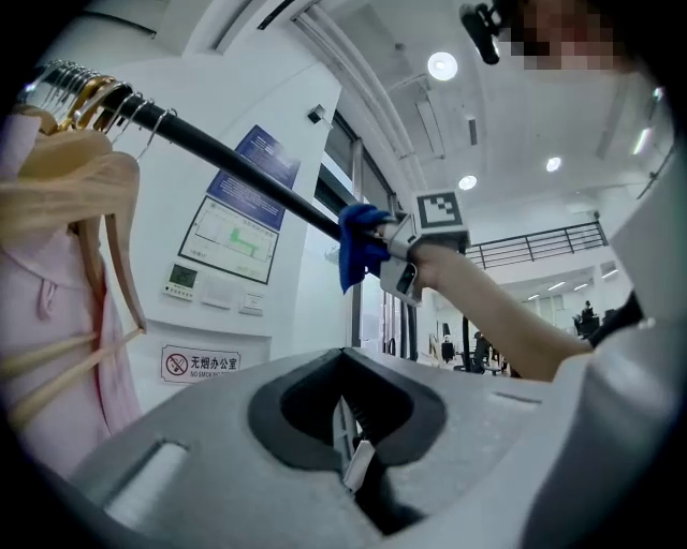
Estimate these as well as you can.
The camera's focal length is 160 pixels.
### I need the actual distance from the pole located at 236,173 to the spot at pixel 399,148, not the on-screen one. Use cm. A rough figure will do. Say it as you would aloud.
three hundred eighty centimetres

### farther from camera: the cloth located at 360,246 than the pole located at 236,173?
yep

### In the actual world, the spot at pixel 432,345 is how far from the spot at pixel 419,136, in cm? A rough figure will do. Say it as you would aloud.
four hundred eighty-nine centimetres

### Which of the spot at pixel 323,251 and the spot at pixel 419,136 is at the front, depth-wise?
the spot at pixel 323,251

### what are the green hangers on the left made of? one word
Wood, but they're tan rather than green.

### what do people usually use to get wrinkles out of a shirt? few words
an iron or a steamer

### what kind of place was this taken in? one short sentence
It's a bright indoor office space with white walls and a high ceiling.

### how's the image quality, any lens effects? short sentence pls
It's a fisheye view with strong distortion and dark corners.

